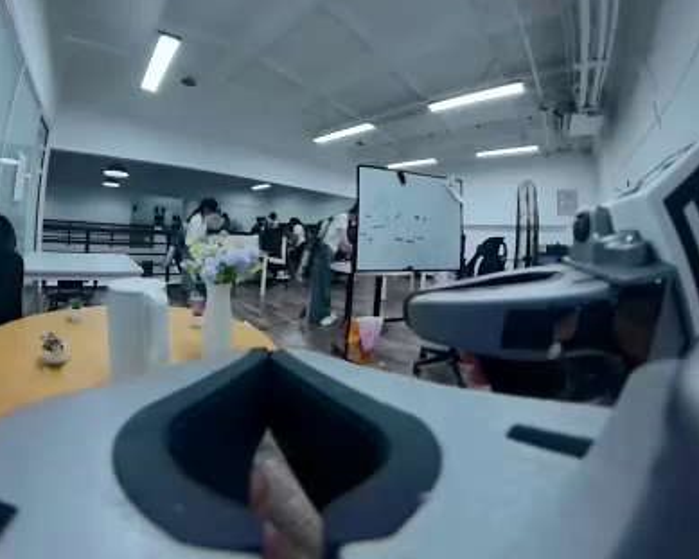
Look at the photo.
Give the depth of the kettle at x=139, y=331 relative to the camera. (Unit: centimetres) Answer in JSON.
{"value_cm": 44.5}
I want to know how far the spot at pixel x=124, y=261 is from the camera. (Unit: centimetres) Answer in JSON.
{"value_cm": 174.5}
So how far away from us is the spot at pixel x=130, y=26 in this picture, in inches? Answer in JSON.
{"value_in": 58.5}
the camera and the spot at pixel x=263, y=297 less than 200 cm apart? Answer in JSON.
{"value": false}
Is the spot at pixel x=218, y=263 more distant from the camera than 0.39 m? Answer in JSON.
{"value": true}
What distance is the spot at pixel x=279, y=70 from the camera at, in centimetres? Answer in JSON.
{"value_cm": 315.7}
